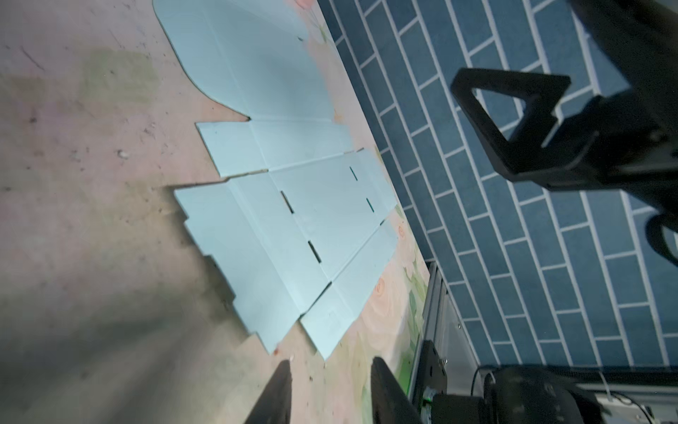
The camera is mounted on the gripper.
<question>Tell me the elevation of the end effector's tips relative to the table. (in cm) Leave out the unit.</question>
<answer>6.9</answer>
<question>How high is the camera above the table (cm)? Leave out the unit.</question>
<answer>13.7</answer>
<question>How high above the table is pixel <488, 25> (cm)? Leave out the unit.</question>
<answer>20.9</answer>
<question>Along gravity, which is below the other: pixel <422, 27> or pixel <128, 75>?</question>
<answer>pixel <128, 75></answer>
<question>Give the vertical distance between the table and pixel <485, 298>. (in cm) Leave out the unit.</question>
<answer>7.1</answer>
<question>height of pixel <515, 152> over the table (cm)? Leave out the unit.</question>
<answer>15.9</answer>
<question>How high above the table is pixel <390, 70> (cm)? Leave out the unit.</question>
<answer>5.6</answer>
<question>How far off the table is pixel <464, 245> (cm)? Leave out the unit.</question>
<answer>6.9</answer>
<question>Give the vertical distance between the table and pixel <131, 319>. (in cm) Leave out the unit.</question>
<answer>0.0</answer>
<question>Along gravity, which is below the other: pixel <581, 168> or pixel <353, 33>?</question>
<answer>pixel <353, 33></answer>
